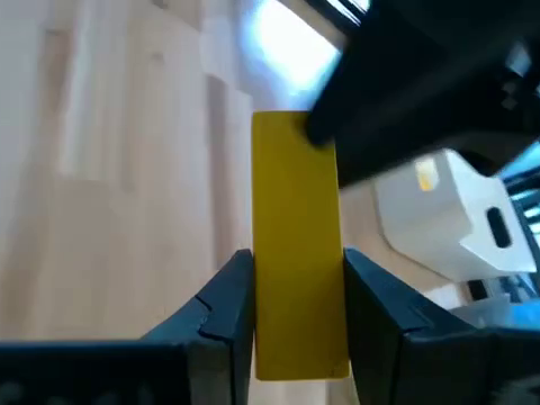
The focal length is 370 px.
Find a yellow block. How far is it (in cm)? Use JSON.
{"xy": [302, 344], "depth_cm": 8.9}
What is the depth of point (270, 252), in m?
0.095
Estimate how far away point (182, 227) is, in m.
0.194
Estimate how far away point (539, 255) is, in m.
2.382
